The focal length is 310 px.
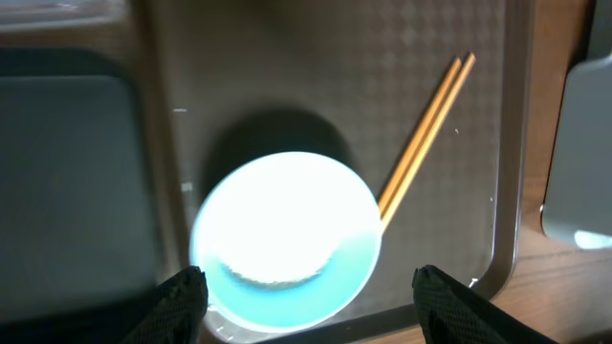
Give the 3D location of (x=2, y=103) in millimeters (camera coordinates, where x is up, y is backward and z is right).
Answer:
(41, -183, -182)

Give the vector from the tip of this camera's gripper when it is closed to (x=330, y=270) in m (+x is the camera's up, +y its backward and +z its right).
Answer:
(-0.043, -0.148, 0.018)

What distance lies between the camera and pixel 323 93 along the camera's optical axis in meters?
0.23

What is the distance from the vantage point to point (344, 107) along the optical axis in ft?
0.78

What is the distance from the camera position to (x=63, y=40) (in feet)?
0.61

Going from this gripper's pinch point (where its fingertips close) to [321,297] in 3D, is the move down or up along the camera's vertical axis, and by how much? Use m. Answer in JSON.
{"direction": "down", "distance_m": 0.059}

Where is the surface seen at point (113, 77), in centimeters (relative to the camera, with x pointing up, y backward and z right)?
(6.0, -19.5, -12.4)

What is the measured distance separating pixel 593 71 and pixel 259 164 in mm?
303

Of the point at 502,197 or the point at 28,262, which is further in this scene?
the point at 502,197

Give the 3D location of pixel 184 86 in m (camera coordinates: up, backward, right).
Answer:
(0.058, -0.207, -0.083)

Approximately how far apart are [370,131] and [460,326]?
0.19 metres

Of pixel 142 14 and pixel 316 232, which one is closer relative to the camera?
pixel 142 14

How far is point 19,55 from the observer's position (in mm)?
181

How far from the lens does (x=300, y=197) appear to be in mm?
235

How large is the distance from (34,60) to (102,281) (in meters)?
0.15

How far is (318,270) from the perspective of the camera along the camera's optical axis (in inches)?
9.72

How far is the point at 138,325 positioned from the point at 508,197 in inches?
12.45

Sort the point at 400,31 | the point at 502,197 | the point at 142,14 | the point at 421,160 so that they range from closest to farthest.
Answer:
the point at 142,14, the point at 400,31, the point at 421,160, the point at 502,197

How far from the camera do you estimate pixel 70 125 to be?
7.63 inches

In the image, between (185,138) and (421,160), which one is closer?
(185,138)

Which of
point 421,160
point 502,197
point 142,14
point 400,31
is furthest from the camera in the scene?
point 502,197

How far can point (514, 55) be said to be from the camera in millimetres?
268

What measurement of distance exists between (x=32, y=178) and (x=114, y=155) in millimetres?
49

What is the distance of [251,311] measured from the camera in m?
0.21

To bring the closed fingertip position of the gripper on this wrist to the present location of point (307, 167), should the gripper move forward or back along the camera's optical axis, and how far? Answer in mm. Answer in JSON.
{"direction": "forward", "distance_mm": 120}

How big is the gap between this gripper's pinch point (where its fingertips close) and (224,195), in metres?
0.12

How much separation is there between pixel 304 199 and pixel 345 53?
0.11 m
